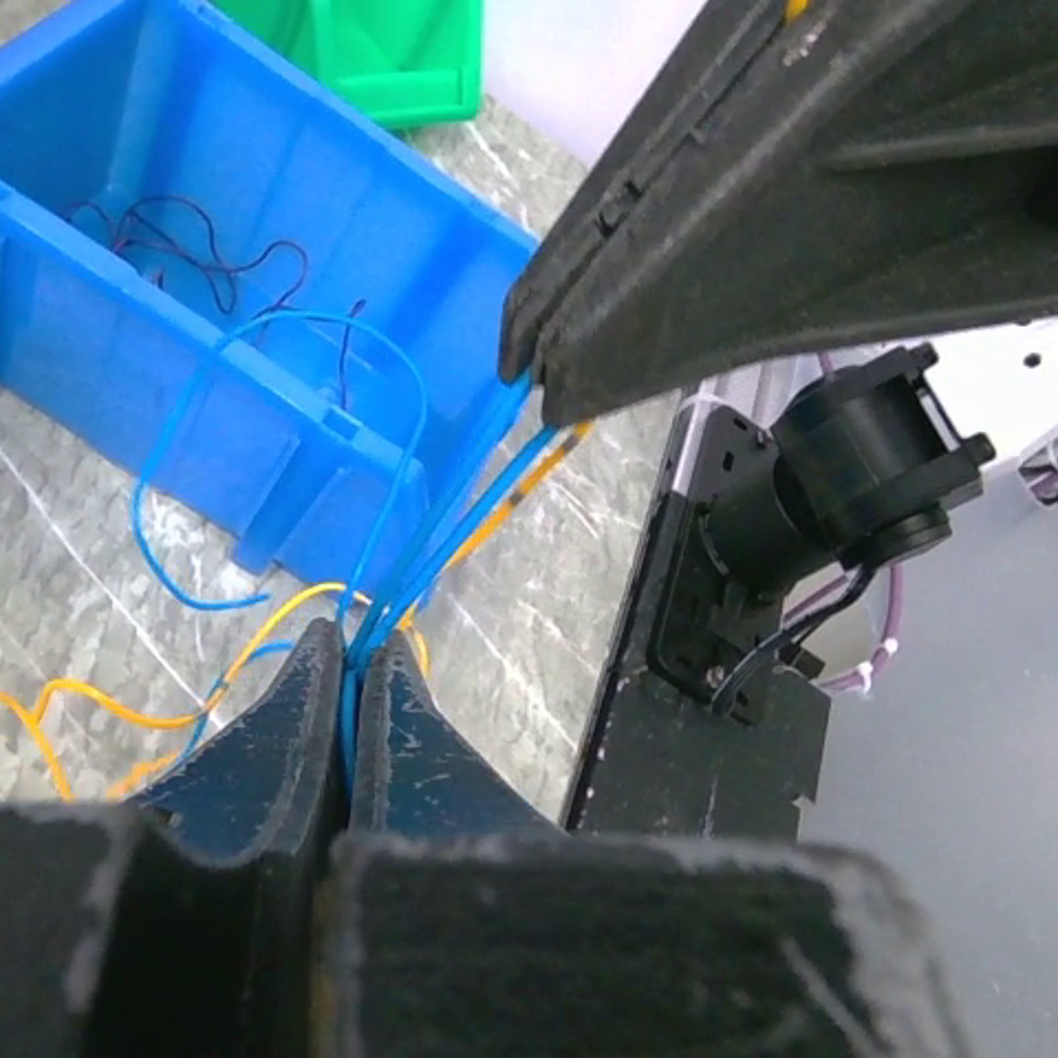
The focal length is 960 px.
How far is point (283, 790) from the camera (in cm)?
8.4
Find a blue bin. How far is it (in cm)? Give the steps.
Position in the image: (135, 111)
Edges: (81, 436), (328, 94)
Span in the image = √((328 − 81)² + (436 − 94)²) = 422 px
Physical span ≈ 17.3 cm
Depth = focal length × physical span ÷ span in the image = 960 × 17.3 ÷ 422 = 39.4 cm
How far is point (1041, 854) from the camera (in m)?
0.536
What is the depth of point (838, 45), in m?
0.085
